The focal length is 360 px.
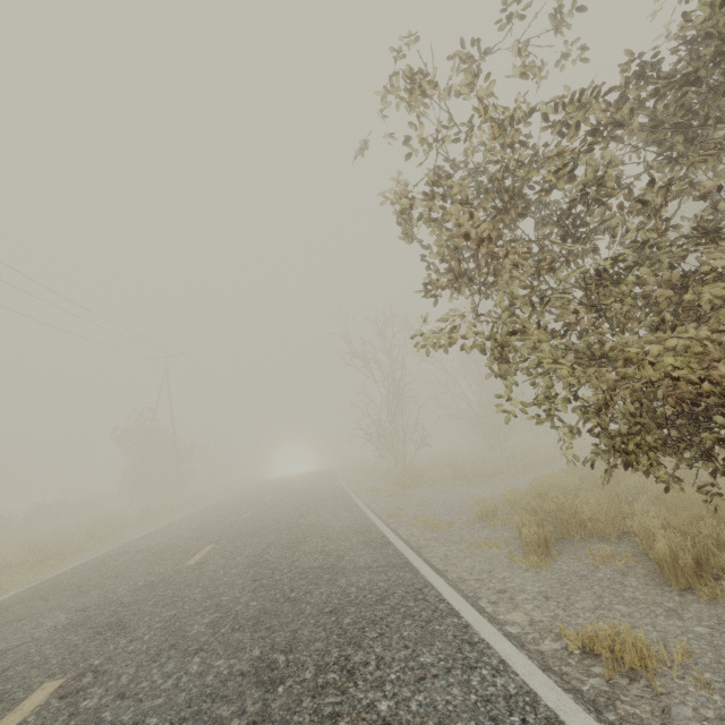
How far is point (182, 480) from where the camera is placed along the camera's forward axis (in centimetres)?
3036

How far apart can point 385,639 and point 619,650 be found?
1.79 metres

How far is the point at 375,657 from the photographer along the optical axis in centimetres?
280

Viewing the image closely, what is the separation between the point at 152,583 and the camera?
5.60 metres

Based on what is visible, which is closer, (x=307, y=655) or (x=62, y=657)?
(x=307, y=655)

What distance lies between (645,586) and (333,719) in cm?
338

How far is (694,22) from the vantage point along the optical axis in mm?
2760

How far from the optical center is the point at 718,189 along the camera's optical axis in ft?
9.67

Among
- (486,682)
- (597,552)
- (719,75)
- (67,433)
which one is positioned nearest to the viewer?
(486,682)

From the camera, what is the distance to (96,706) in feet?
8.69

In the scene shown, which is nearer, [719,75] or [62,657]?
[719,75]

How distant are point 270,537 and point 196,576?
2209mm

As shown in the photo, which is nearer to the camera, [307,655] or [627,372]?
[627,372]

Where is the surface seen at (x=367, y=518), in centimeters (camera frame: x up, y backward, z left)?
(-372, -866, -12)

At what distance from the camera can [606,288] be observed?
3543 mm

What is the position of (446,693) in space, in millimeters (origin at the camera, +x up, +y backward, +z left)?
(-2117, -2316, -539)

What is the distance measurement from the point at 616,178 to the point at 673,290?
113 centimetres

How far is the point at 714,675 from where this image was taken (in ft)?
7.79

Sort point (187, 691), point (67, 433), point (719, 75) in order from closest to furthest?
point (187, 691), point (719, 75), point (67, 433)

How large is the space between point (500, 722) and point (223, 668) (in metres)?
2.11

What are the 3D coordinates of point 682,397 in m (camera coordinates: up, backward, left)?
(-0.24, -2.55, -2.25)

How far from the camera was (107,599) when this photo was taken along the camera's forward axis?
5.19 meters
